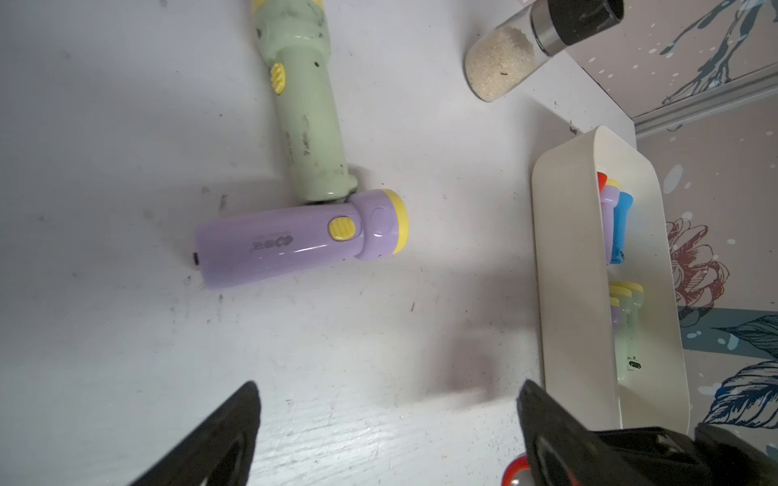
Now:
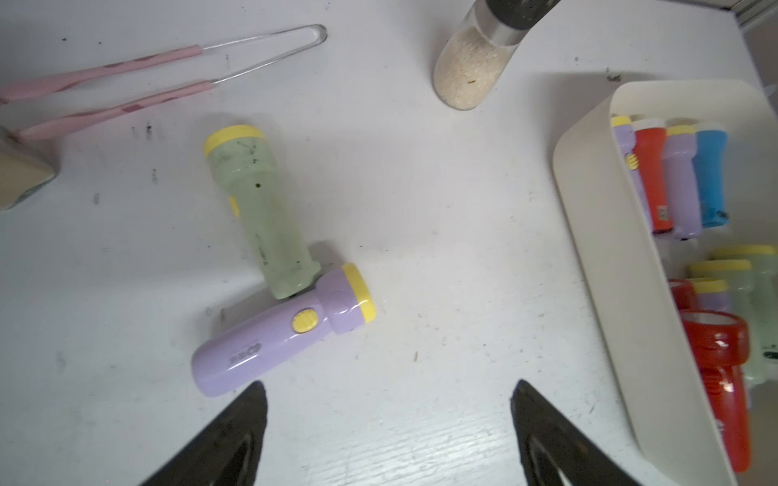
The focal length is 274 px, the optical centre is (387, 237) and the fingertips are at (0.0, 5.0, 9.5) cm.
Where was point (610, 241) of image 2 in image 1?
[572, 246]
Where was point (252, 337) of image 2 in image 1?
[284, 228]
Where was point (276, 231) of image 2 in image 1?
[325, 123]
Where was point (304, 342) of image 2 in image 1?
[331, 253]
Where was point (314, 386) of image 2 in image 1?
[313, 313]
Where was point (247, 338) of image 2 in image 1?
[277, 227]
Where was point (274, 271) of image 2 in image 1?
[316, 166]
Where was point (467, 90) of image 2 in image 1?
[496, 80]
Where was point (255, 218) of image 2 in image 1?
[306, 98]
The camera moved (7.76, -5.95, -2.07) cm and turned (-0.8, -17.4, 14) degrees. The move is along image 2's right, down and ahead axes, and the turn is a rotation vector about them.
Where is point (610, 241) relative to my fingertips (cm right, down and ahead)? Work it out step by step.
In image 1: (572, 246)
Lens distortion: small
With the camera's turn undone = (572, 246) rotated by (0.8, 17.4, -14) degrees = (724, 172)
Shift in x = 724 - 610 = 114 px
Pixels from centre = 724 - 387 = 337 px
Depth = (focal length * move right - pixels from centre * move ahead) / shift = (274 * 7.76 - 337 * (-2.07)) / 114 = (2126.24 - (-697.59)) / 114 = 2823.83 / 114 = 24.8 cm
Right of the camera = (x - centre x) * depth / focal length = (610 - 387) * 24.8 / 274 = 20.2 cm
Down from the camera = (y - centre y) * depth / focal length = (241 - 237) * 24.8 / 274 = 0.4 cm
Offset = (right, down, depth) - fingertips = (20.2, 0.4, 24.8) - (0.0, 5.0, 9.5) = (20.2, -4.6, 15.3) cm
Between the fingers? no
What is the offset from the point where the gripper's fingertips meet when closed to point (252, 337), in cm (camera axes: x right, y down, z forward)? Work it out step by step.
In image 1: (284, 228)
Lens distortion: small
With the camera's turn undone = (284, 228) rotated by (0.8, 17.4, -14) degrees = (371, 239)
Shift in x = 371 - 252 = 119 px
Pixels from centre = 371 - 387 = -16 px
Depth = (focal length * move right - pixels from centre * move ahead) / shift = (274 * 7.76 - (-16) * (-2.07)) / 119 = (2126.24 - 33.12) / 119 = 2093.12 / 119 = 17.6 cm
Right of the camera ≈ -8.7 cm
Down from the camera ≈ 6.1 cm
Offset = (right, down, depth) - fingertips = (-8.7, 6.1, 17.6) - (0.0, 5.0, 9.5) = (-8.7, 1.1, 8.1) cm
Between the fingers? no
